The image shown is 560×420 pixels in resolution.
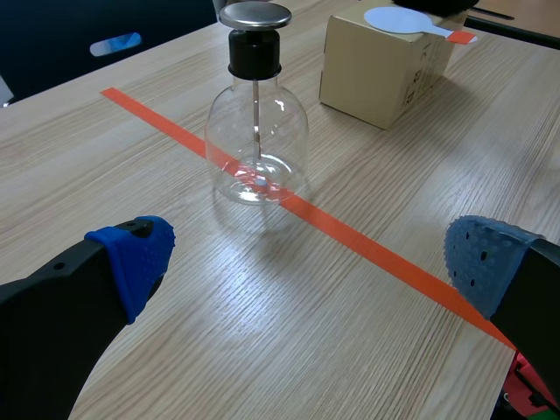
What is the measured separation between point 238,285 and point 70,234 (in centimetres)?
16.1

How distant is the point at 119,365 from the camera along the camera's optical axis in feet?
0.77

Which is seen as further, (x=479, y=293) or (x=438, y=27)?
(x=438, y=27)

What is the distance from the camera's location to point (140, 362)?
234 millimetres

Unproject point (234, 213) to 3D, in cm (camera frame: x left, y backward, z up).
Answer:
(4.5, -31.9, 0.3)

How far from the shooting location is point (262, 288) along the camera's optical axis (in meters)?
0.27

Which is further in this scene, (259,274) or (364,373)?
(259,274)

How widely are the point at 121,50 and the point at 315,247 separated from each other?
615 millimetres

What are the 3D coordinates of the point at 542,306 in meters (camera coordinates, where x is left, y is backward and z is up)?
(-0.058, -0.077, -0.020)

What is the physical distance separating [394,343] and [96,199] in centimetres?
29.3

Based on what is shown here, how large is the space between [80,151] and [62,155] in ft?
0.06

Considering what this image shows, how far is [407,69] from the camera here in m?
0.35

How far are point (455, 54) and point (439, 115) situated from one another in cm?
17.8

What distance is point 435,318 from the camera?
0.26 metres

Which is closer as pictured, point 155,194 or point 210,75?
point 155,194

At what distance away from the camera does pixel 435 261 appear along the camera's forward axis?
28.7 centimetres

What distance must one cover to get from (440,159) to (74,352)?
378 mm

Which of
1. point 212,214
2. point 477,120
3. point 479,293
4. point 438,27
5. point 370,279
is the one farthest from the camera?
point 477,120

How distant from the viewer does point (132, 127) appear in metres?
0.40

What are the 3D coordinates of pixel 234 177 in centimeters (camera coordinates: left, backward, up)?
(4.1, -29.1, 3.3)

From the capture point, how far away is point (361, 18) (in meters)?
0.36

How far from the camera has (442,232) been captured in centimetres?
30.6

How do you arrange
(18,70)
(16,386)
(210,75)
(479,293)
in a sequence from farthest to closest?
(18,70) > (210,75) > (479,293) > (16,386)
